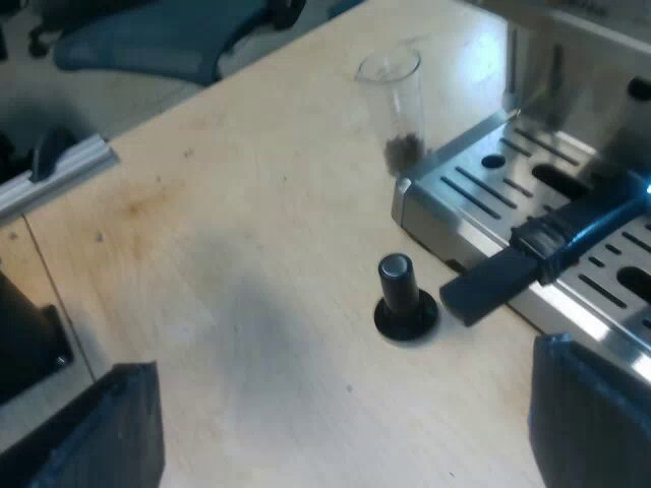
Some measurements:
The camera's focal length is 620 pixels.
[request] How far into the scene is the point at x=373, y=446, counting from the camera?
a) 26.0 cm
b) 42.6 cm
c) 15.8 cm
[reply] b)
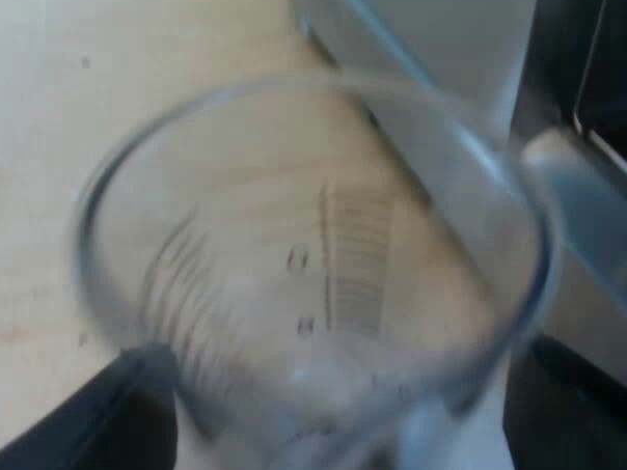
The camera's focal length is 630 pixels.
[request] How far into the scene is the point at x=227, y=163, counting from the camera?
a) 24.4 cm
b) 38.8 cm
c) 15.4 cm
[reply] a)
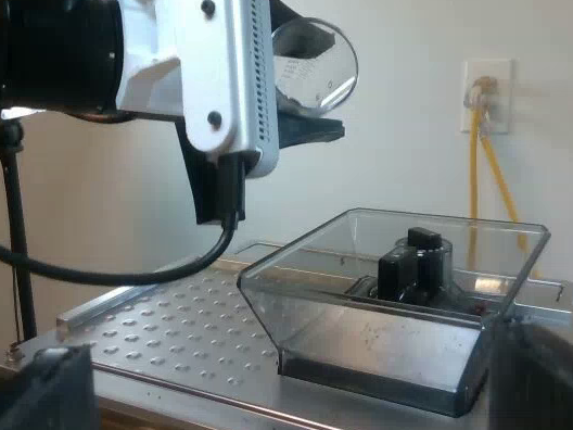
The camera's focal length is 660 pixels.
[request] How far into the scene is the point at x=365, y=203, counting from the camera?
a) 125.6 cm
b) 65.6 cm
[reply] a)
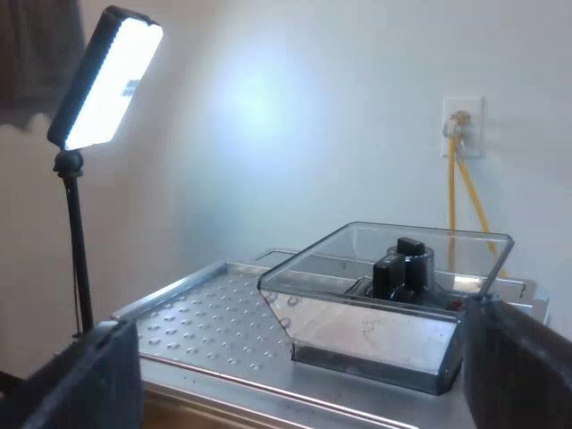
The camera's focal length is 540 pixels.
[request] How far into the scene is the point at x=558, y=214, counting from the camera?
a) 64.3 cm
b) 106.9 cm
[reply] b)
